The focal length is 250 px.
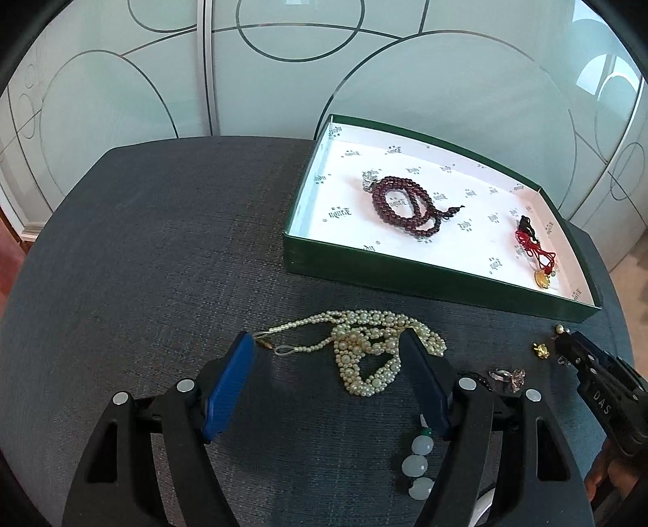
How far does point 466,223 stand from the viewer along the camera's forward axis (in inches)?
8.53

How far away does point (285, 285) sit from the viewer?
0.16m

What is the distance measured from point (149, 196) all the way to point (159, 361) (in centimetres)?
17.0

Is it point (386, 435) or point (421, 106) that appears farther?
point (421, 106)

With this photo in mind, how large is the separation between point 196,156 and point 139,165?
86 mm

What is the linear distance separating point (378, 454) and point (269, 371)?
0.07 m

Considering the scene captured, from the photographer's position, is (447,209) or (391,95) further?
(391,95)

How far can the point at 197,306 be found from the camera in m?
0.14

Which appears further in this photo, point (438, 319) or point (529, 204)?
point (529, 204)

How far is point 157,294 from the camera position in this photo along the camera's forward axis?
0.456ft

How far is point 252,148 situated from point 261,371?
0.24 metres

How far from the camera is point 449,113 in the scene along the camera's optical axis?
0.26 meters

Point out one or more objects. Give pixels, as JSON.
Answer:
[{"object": "white pearl necklace", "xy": [365, 345]}]

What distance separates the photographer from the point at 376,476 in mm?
95

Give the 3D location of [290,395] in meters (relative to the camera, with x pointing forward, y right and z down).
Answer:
(0.118, -0.019, 0.065)

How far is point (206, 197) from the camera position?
19.8cm

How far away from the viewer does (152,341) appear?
121 millimetres

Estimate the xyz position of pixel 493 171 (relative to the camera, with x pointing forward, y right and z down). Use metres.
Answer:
(0.264, 0.230, -0.136)
